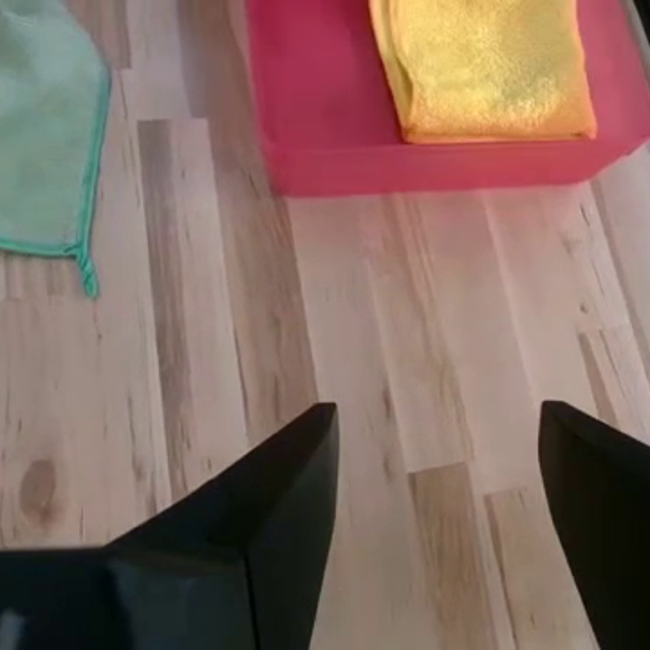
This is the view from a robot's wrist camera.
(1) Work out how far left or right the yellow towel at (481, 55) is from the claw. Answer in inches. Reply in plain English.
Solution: With respect to the gripper tips, the lateral displacement of the yellow towel at (481, 55) is 2.1 in to the right.
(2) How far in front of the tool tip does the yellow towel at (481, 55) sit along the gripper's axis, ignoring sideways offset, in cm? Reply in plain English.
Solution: The axial distance from the jaws to the yellow towel at (481, 55) is 37.1 cm.
